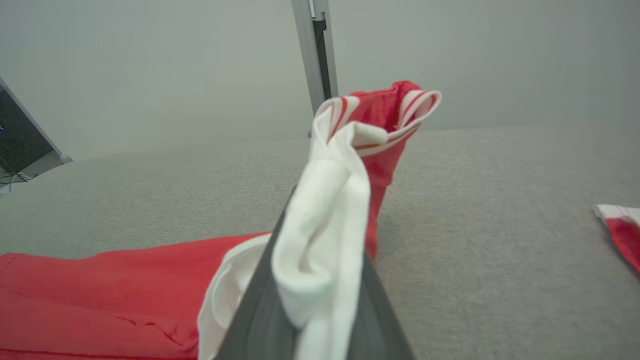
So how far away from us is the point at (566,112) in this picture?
Approximately 53.2 cm.
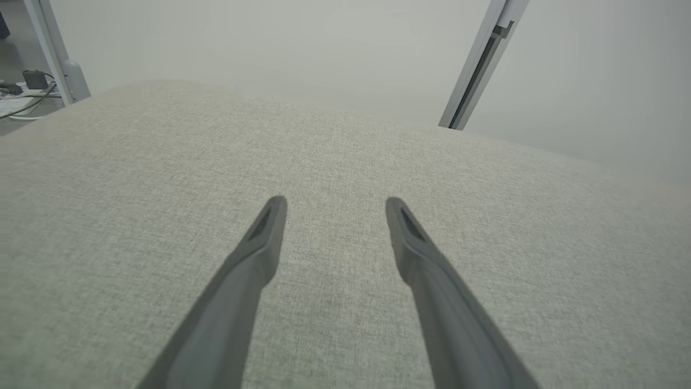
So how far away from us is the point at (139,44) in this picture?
Approximately 63.1 cm.
